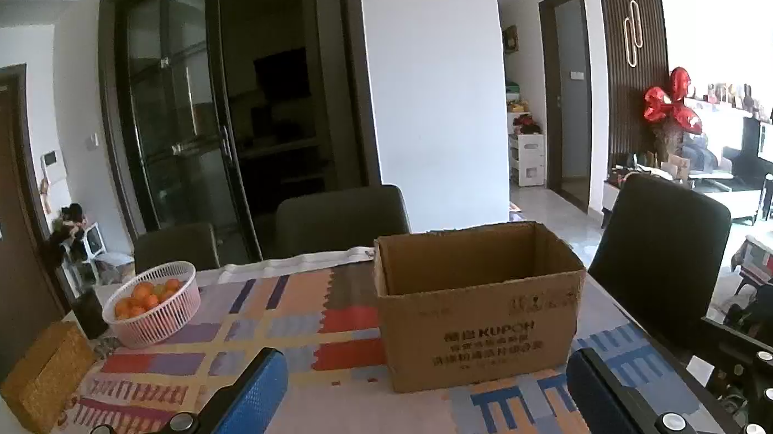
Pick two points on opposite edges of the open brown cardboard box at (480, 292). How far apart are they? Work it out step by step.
Physical size ≈ 20.6 cm
Edge pixels: (473, 227), (491, 380)
Size in the image = √((491 − 473)² + (380 − 227)²) = 154 px
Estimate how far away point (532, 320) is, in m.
0.362
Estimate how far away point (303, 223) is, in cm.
89.2
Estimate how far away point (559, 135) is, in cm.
337.7
